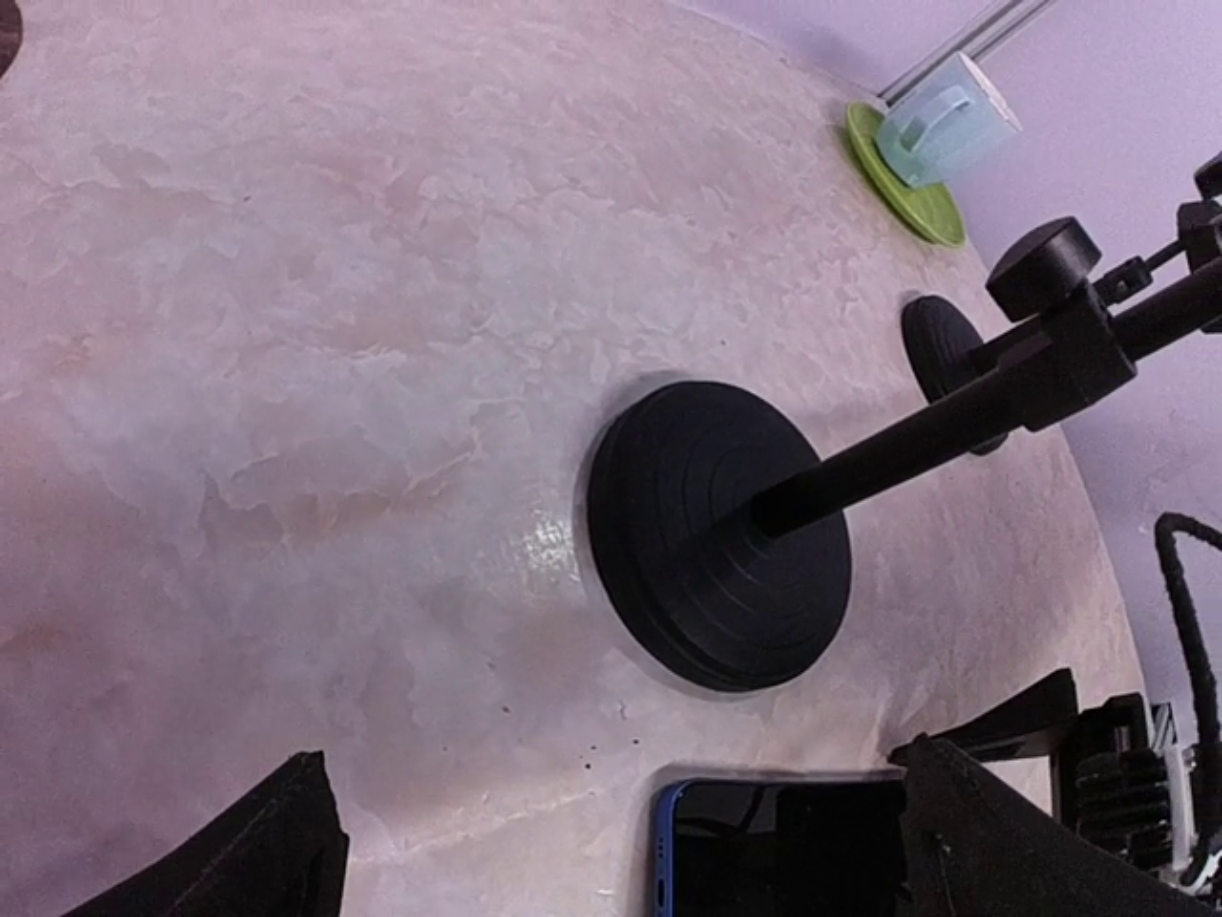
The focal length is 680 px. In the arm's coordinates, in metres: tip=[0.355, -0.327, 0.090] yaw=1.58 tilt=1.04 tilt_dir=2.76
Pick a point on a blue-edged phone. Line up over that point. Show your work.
Blue-edged phone: at (745, 849)
Going straight down, the gripper lands at: (445, 783)
Error right in the picture ≈ 0.095 m
Error up in the picture ≈ -0.023 m
Picture right, in the arm's axes = (cos(yaw), sin(yaw)) = (cos(1.58), sin(1.58)) = (-0.009, 1.000)
Picture up, in the arm's axes = (-sin(yaw), cos(yaw)) = (-1.000, -0.009)
Move = error right × picture right + error up × picture up = 0.095 × (-0.009, 1.000) + (-0.023) × (-1.000, -0.009) = (0.022, 0.095) m
Target = tip + move = (0.355, -0.327) + (0.022, 0.095) = (0.377, -0.232) m
Length of the move = √(0.022² + 0.095²) = 0.098 m
Already lined up (within 0.02 m)? 0.098 ≥ 0.02, so no
